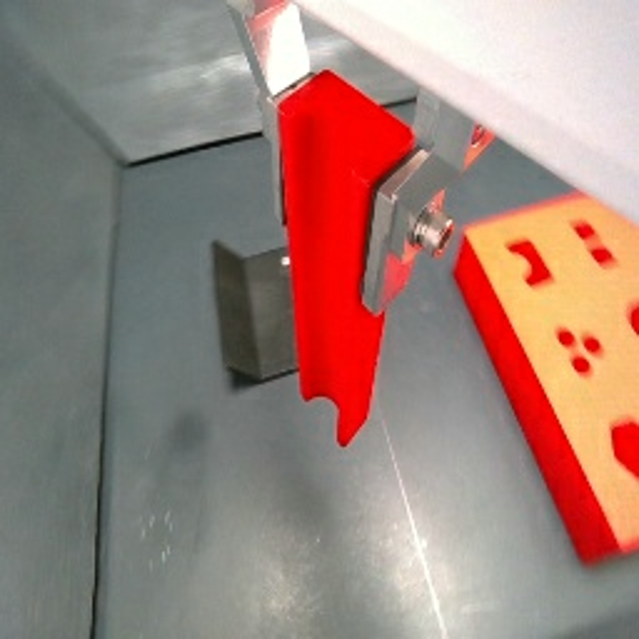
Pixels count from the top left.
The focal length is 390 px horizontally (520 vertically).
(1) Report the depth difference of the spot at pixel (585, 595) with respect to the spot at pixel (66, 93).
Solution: -221 millimetres.
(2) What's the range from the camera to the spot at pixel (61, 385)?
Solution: 344 millimetres.
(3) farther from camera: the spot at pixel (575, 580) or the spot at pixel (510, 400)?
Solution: The spot at pixel (510, 400).
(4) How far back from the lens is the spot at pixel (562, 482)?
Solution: 300 millimetres.
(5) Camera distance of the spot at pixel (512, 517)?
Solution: 311 millimetres.
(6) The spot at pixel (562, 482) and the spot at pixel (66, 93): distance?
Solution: 641 millimetres.
